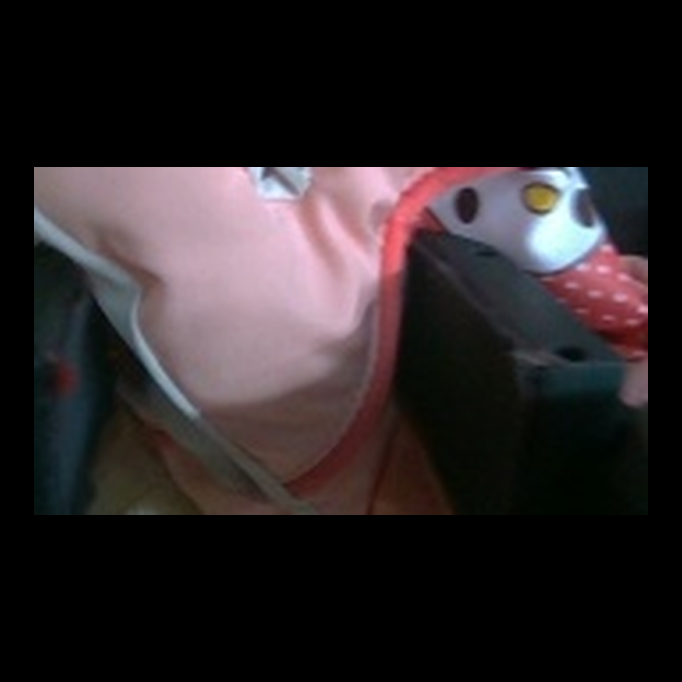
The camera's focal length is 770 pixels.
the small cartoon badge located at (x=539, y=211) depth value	0.09 meters
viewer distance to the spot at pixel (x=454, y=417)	0.08 meters
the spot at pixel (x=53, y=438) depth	0.07 meters
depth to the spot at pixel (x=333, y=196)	0.08 meters
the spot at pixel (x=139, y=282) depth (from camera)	0.08 meters
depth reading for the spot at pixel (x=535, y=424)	0.07 meters
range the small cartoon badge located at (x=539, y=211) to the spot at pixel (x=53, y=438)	0.06 meters
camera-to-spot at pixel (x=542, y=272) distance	0.09 meters
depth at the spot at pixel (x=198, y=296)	0.08 meters
